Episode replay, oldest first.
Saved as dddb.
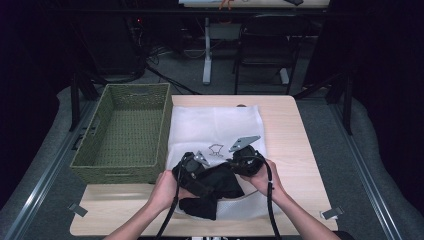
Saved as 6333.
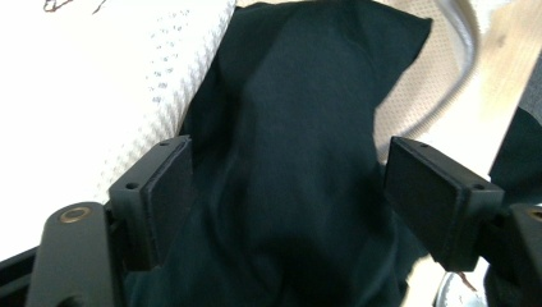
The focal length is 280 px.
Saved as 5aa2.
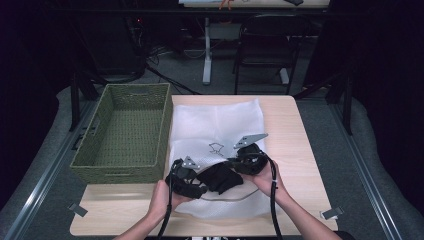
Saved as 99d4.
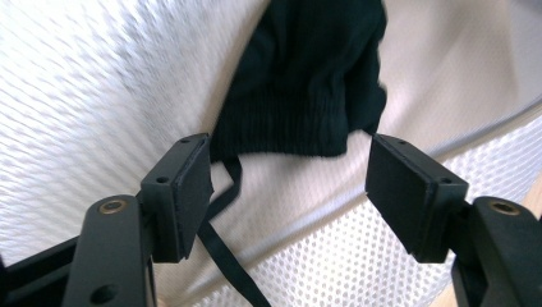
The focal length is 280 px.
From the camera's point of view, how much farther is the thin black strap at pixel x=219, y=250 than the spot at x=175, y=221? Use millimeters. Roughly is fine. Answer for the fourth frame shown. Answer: The thin black strap at pixel x=219, y=250 is 55 millimetres farther back.
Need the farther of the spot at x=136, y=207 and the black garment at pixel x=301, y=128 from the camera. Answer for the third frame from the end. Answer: I think the black garment at pixel x=301, y=128.
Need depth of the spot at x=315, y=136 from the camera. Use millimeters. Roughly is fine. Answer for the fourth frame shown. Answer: Looks like 127 millimetres.
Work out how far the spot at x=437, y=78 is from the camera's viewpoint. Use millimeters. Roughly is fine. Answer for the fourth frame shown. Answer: 186 millimetres or so.
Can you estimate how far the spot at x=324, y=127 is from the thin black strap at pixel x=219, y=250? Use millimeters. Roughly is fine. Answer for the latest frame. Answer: Best guess: 74 millimetres.
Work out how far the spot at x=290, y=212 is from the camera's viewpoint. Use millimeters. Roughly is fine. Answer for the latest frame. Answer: Somewhere near 140 millimetres.
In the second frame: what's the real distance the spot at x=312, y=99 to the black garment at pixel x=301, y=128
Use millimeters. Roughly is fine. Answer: That's roughly 14 millimetres.
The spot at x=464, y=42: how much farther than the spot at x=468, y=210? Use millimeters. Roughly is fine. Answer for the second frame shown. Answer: The gap is 141 millimetres.
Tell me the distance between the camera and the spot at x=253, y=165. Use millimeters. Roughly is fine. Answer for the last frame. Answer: Roughly 133 millimetres from the viewpoint.
